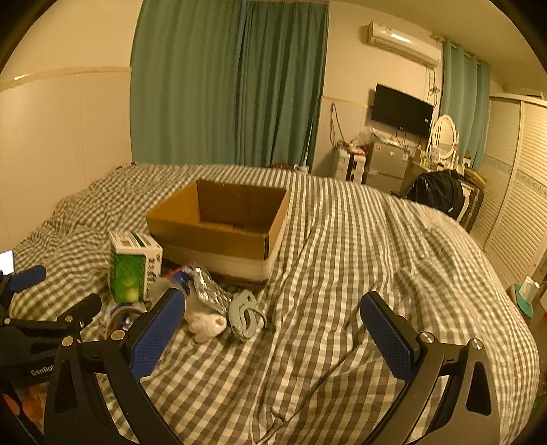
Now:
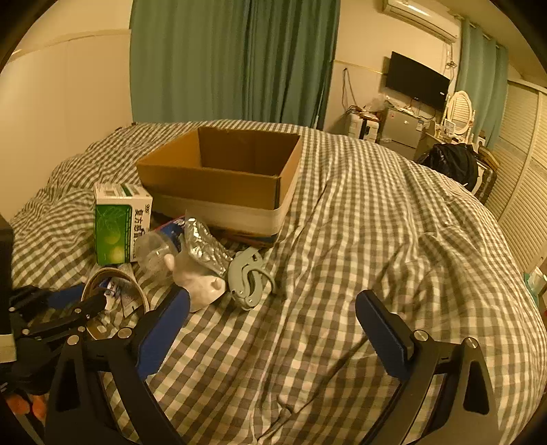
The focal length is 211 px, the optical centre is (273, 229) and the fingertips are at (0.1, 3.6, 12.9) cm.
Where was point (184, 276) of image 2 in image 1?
[193, 314]
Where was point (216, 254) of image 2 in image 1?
[218, 297]
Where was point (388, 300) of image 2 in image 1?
[361, 330]
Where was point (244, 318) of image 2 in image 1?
[242, 347]
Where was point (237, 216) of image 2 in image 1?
[233, 264]
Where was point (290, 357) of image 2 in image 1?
[280, 377]
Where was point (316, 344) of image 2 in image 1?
[301, 366]
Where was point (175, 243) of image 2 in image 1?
[184, 288]
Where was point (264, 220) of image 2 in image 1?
[256, 268]
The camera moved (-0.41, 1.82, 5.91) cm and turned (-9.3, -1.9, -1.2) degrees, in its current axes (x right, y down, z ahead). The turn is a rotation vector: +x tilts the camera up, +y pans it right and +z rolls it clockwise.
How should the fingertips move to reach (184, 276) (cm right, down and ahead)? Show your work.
Same point in image 1: (193, 314)
Lens distortion: too large to triangulate
Estimated depth: about 19.7 cm
Right of the camera: about -9.1 cm
Down from the camera: about 4.7 cm
From the fingertips = (right, down, depth) - fingertips = (-9.1, 4.7, 19.7) - (0.1, 3.6, 12.9) = (-9.2, 1.1, 6.8) cm
Would closing now pinch that exact spot? no
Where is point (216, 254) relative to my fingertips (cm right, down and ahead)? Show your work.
Same point in image 1: (218, 297)
Lens distortion: too large to triangulate
Estimated depth: about 21.9 cm
Right of the camera: about -6.1 cm
Down from the camera: about 2.7 cm
From the fingertips = (right, down, depth) - fingertips = (-6.1, 2.7, 21.9) - (0.1, 3.6, 12.9) = (-6.2, -0.9, 9.0) cm
Would closing now pinch that exact spot? no
